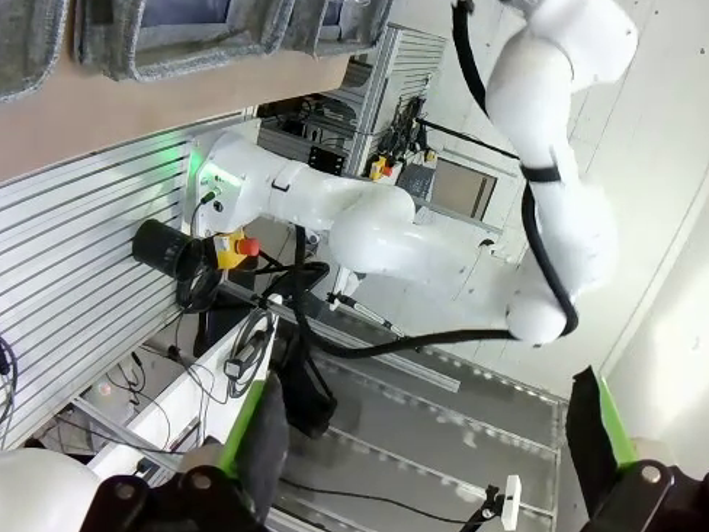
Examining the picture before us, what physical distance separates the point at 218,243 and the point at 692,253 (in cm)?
305.0

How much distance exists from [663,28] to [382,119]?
227.5cm

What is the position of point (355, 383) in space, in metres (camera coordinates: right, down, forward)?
(-0.001, 0.847, 3.754)

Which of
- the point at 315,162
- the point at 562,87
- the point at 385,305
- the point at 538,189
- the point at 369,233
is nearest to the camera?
the point at 562,87

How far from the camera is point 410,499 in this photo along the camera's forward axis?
9.771ft

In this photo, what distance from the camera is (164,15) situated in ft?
1.60

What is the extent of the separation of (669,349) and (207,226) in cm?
286.0

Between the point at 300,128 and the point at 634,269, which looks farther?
the point at 634,269

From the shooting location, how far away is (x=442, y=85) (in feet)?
11.64

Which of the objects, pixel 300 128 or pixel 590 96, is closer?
pixel 300 128

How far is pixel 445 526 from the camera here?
2.85m

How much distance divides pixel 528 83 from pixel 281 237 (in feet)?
6.32

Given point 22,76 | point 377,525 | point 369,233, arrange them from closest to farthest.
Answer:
point 22,76, point 369,233, point 377,525

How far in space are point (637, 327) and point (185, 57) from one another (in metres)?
3.76

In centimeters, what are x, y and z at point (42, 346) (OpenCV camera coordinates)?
(-48.6, 12.7, 71.5)

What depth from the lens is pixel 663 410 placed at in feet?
8.24

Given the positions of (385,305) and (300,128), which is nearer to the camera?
(300,128)

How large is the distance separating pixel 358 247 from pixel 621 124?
9.948 ft

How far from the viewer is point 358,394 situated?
3.66 m

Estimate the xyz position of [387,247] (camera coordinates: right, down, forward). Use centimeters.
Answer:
(5.3, -3.0, 86.2)

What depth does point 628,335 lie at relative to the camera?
137.96 inches

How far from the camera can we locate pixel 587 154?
3.29 m

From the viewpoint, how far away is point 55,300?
716 mm
